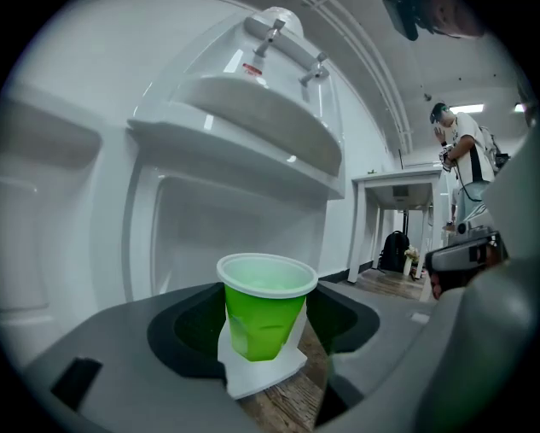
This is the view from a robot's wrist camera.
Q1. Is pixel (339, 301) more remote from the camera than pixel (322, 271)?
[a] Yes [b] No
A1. [b] No

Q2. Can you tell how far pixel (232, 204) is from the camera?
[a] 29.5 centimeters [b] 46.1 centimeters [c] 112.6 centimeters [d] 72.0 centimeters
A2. [a] 29.5 centimeters

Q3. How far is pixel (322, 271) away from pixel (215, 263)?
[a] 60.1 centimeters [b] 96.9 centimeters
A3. [a] 60.1 centimeters

